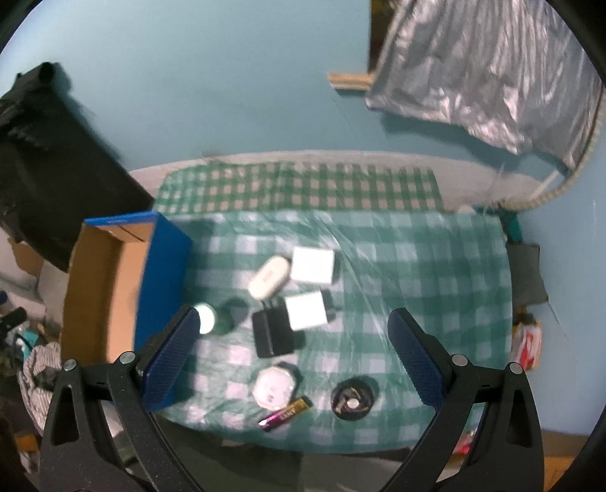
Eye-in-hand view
depth difference (the point at <367, 390> farther than the point at <403, 340>) ... 168 mm.
the point at <289, 390> observed depth ... 275 mm.
the point at <169, 235> camera distance ... 335 mm.
the point at <417, 279> depth from viewpoint ... 326 mm.
range the point at <292, 301> to the point at <169, 235> ... 217 mm.
